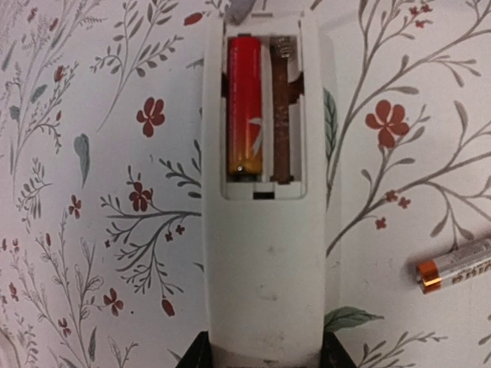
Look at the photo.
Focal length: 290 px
With only leftward moves allowed in the camera's view, which of the red battery at pixel (244, 138) or the gold battery at pixel (481, 257) should be moved to close the gap between them? the gold battery
If someone viewed this photo upside down, would the red battery at pixel (244, 138) look lower than the gold battery at pixel (481, 257) to them? yes
Between the gold battery at pixel (481, 257) and the red battery at pixel (244, 138), which has the larger pixel column number, counting from the image's left edge: the red battery at pixel (244, 138) or the gold battery at pixel (481, 257)? the gold battery
If this image were a map with north pointing down, which of the red battery at pixel (244, 138) or the gold battery at pixel (481, 257) would lie further north? the gold battery
